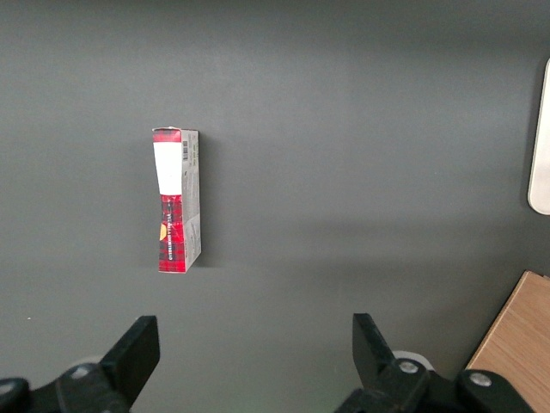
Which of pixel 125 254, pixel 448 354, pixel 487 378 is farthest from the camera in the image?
pixel 448 354

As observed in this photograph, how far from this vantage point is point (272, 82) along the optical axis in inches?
20.00

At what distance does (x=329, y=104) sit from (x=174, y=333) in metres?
0.48

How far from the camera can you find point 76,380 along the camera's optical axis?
0.09m

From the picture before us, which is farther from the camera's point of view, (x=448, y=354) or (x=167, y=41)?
(x=448, y=354)

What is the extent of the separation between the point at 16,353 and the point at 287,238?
541 millimetres

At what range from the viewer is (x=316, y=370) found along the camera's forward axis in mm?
624

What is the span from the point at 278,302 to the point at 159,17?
492 mm

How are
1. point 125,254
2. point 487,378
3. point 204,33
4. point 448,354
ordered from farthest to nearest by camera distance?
point 448,354, point 125,254, point 204,33, point 487,378

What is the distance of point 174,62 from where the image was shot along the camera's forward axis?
0.50m

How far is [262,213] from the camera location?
55.5 centimetres

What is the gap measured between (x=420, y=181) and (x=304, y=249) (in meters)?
0.22

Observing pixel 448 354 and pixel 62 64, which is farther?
pixel 448 354

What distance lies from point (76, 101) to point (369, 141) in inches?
18.14

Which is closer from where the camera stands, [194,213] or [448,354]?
[194,213]

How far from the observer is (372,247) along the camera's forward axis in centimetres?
56.8

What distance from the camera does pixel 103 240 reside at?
56.2cm

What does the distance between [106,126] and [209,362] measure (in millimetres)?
449

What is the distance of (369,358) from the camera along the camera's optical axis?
11.1 cm

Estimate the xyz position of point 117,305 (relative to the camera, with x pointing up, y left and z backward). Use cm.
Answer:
(-16.9, 28.5, -59.0)

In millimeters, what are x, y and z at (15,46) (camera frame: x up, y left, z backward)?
(246, 390, -497)

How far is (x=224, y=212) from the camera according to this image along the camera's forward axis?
0.55m

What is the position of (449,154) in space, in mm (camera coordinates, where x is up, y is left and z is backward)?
(91, -276, -533)
